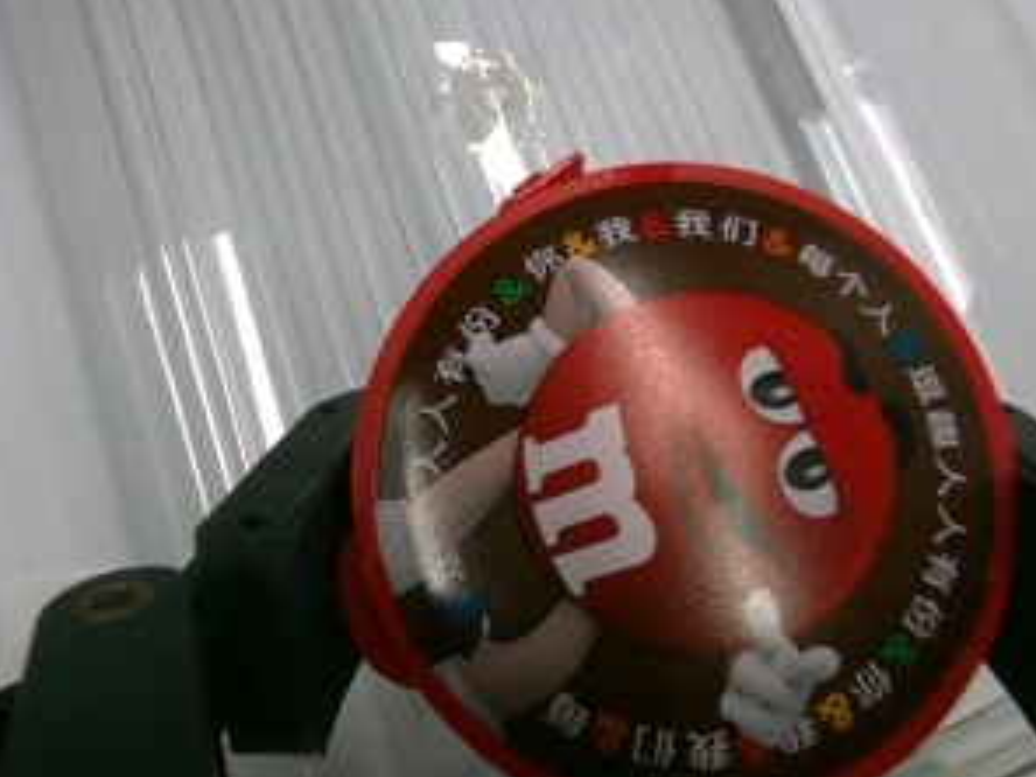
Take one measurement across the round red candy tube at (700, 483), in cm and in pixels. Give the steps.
True size ≈ 5.6 cm
Endpoints: (355, 483), (1013, 483)
Size in pixels = 1013 - 355 = 658 px
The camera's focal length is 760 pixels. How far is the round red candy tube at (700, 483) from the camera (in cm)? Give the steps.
Distance = focal length * true size / size in pixels = 760 * 5.6 / 658 = 6.5 cm
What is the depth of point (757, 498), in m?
0.06
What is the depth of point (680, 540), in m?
0.06
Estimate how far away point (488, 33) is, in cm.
17.2
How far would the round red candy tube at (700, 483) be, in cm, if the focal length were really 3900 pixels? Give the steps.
Distance = focal length * true size / size in pixels = 3900 * 5.6 / 658 = 33.2 cm
